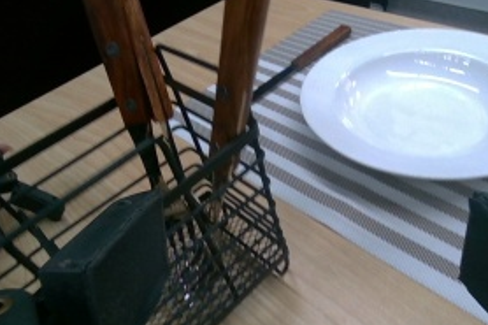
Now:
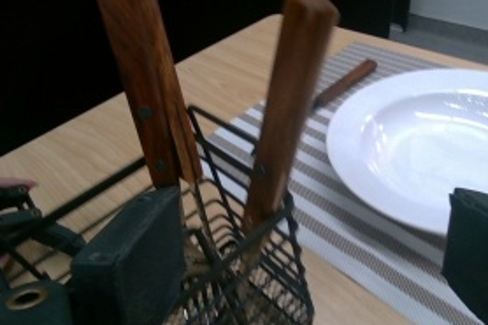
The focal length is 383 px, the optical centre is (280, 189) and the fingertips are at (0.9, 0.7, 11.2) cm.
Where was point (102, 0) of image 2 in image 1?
out of view
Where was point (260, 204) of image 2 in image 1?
[225, 126]
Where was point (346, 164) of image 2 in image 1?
[320, 119]
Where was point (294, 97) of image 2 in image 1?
[247, 5]
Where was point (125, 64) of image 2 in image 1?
out of view
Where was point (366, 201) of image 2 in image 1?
[338, 151]
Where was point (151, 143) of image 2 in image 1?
[121, 82]
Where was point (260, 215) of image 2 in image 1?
[225, 139]
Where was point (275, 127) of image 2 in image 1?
[231, 41]
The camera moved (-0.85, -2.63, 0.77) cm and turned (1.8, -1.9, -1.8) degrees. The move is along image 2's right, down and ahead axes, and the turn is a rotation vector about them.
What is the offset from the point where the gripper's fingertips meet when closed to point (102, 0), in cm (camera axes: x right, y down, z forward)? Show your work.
Same point in image 1: out of view, so can't triangulate
Depth by eye: about 15.2 cm
Right of the camera = (x - centre x) * depth / focal length = (102 - 280) * 15.2 / 383 = -7.1 cm
Down from the camera = (y - centre y) * depth / focal length = (0 - 189) * 15.2 / 383 = -7.5 cm
Offset = (right, down, depth) - fingertips = (-7.1, -7.5, 15.2) - (0.9, 0.7, 11.2) = (-8.0, -8.2, 4.0) cm
Between the fingers? no
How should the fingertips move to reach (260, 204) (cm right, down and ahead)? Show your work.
Same point in image 1: (225, 126)
Lens distortion: small
Without the rotation = (225, 126) rotated by (-1.8, 1.9, 1.8) degrees = (240, 137)
Parallax in y = 137 - 204 = -67 px
Pixels from centre = 137 - 189 = -52 px
Depth = (focal length * move down - pixels from centre * move ahead) / parallax = (383 * (-2.63) - (-52) * 0.77) / (-67) = (-1007.29 - (-40.04)) / (-67) = -967.25 / (-67) = 14.4 cm
Right of the camera = (x - centre x) * depth / focal length = (260 - 280) * 14.4 / 383 = -0.8 cm
Down from the camera = (y - centre y) * depth / focal length = (204 - 189) * 14.4 / 383 = 0.6 cm
Offset = (right, down, depth) - fingertips = (-0.8, 0.6, 14.4) - (0.9, 0.7, 11.2) = (-1.7, -0.1, 3.2) cm
Between the fingers? no
